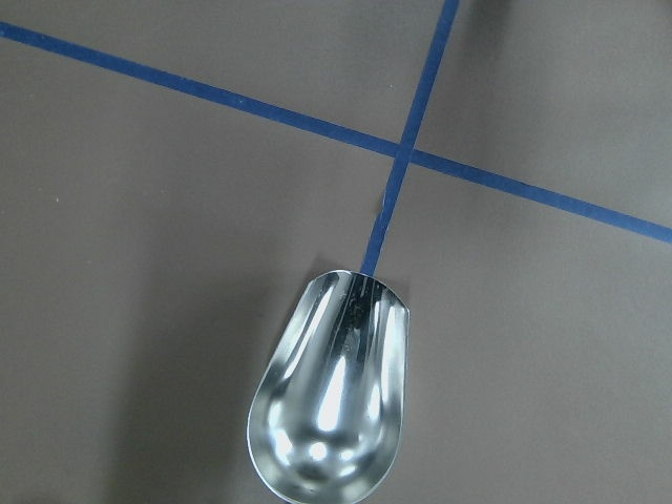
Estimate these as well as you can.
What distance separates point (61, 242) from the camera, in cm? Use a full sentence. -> Relative to the camera, point (61, 242) sits at a depth of 33.4cm.
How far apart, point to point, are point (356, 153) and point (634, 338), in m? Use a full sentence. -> A string stretched from point (356, 153) to point (634, 338) would measure 0.238m.
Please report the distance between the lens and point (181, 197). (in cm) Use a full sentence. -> Point (181, 197) sits 33.5cm from the camera.
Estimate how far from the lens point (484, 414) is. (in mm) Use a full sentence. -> Point (484, 414) appears at a camera distance of 345mm.
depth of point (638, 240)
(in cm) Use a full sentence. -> Seen from the camera, point (638, 240) lies at a depth of 34.4cm.
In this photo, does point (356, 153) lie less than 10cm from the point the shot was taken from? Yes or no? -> No.
